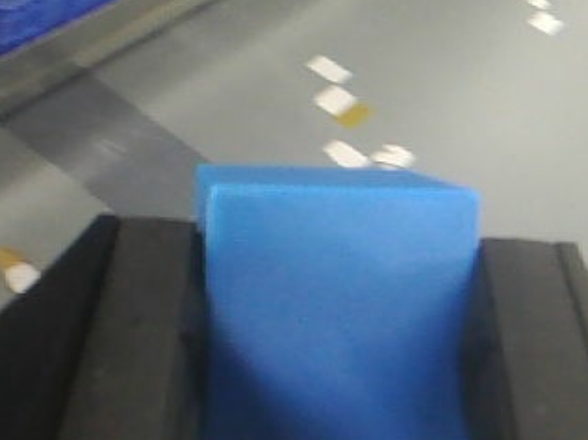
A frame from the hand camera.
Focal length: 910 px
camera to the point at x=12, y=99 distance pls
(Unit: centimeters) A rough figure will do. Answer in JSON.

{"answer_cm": 134}

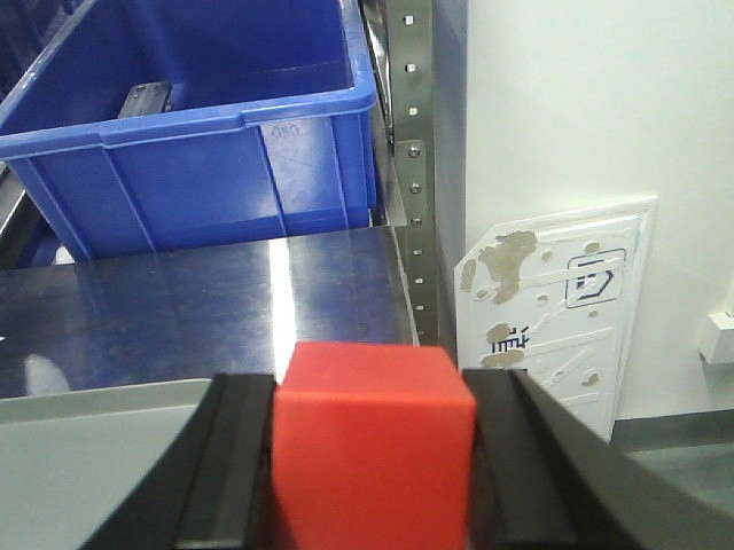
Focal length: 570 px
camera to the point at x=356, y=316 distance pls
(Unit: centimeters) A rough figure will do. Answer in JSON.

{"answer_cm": 45}

